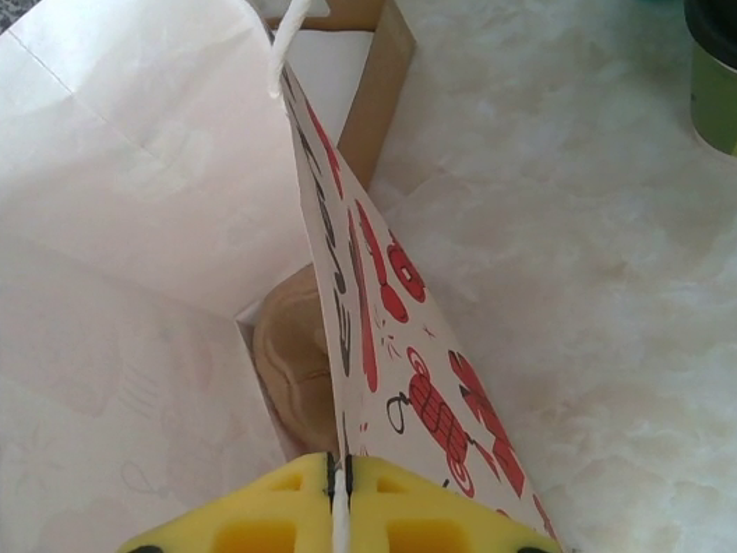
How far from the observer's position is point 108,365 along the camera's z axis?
0.24m

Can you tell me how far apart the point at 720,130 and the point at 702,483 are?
0.574 feet

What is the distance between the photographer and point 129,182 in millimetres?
228

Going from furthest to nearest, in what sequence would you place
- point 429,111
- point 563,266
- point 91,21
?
point 429,111 > point 563,266 > point 91,21

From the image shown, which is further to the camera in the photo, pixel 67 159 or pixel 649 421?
pixel 649 421

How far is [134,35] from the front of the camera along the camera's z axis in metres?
0.18

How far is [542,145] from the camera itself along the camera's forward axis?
0.36m

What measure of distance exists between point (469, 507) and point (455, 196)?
312mm

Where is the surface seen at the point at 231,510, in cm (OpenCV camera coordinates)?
(-1.8, 3.1, 7.1)

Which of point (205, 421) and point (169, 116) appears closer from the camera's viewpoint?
point (169, 116)

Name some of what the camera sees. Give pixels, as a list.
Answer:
- red-and-white paper bag (423,400)

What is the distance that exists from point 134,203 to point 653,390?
0.28 meters

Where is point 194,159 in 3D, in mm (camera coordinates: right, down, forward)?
(-74, -50, 231)

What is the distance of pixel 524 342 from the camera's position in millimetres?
327

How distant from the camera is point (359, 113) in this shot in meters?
0.36

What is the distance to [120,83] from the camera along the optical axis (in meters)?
0.19

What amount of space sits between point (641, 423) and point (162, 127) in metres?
0.27

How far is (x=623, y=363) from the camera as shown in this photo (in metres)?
0.30
